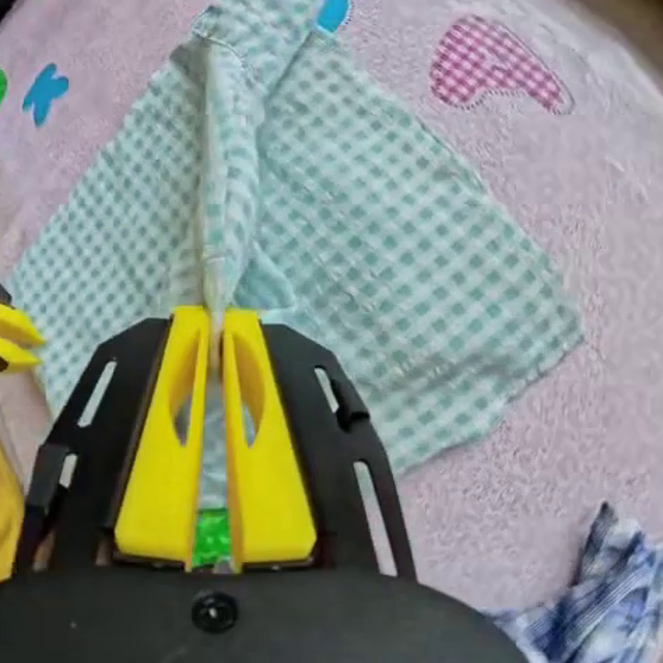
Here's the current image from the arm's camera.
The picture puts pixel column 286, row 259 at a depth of twenty-five centimetres.
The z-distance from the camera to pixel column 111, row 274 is twenty-seven centimetres.
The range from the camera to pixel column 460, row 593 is twenty-four centimetres.
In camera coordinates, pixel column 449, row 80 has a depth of twenty-five centimetres.
